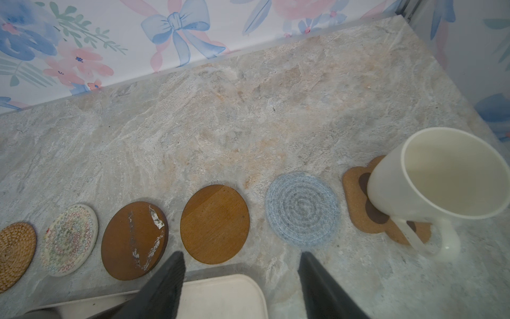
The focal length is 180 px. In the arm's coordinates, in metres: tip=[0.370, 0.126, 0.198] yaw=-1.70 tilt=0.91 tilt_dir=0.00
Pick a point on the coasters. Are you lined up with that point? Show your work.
Coasters: at (215, 223)
Where the gripper would land if lowered vertically: (260, 253)
Gap right in the image ≈ -0.066 m
Gap up in the image ≈ 0.039 m
Image right, in the arm's axes = (cos(yaw), sin(yaw)) = (cos(-1.70), sin(-1.70)) = (-0.129, -0.992)
Image up, in the arm's axes = (-sin(yaw), cos(yaw)) = (0.992, -0.129)
Move = gap right × image right + gap up × image up = -0.066 × (-0.129, -0.992) + 0.039 × (0.992, -0.129) = (0.047, 0.060) m
New position = tip + move = (0.370, 0.126) + (0.047, 0.060) = (0.417, 0.186) m
Length of the move = √(0.047² + 0.060²) = 0.076 m
Lined up (within 0.02 m)? 0.076 ≥ 0.02, so no
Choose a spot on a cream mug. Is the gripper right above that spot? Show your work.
Cream mug: at (441, 188)
Where the gripper would land if lowered vertically: (260, 253)
Gap right in the image ≈ 0.221 m
Gap up in the image ≈ 0.065 m
Image right, in the arm's axes = (cos(yaw), sin(yaw)) = (cos(-1.70), sin(-1.70)) = (-0.129, -0.992)
Image up, in the arm's axes = (-sin(yaw), cos(yaw)) = (0.992, -0.129)
Move = gap right × image right + gap up × image up = 0.221 × (-0.129, -0.992) + 0.065 × (0.992, -0.129) = (0.036, -0.228) m
New position = tip + move = (0.370, 0.126) + (0.036, -0.228) = (0.406, -0.102) m
Length of the move = √(0.036² + (-0.228)²) = 0.231 m
Lined up (within 0.02 m)? 0.231 ≥ 0.02, so no
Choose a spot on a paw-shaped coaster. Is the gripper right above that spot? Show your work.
Paw-shaped coaster: at (356, 204)
Where the gripper would land if lowered vertically: (260, 253)
Gap right in the image ≈ 0.142 m
Gap up in the image ≈ 0.059 m
Image right, in the arm's axes = (cos(yaw), sin(yaw)) = (cos(-1.70), sin(-1.70)) = (-0.129, -0.992)
Image up, in the arm's axes = (-sin(yaw), cos(yaw)) = (0.992, -0.129)
Move = gap right × image right + gap up × image up = 0.142 × (-0.129, -0.992) + 0.059 × (0.992, -0.129) = (0.040, -0.148) m
New position = tip + move = (0.370, 0.126) + (0.040, -0.148) = (0.410, -0.022) m
Length of the move = √(0.040² + (-0.148)²) = 0.153 m
Lined up (within 0.02 m)? 0.153 ≥ 0.02, so no
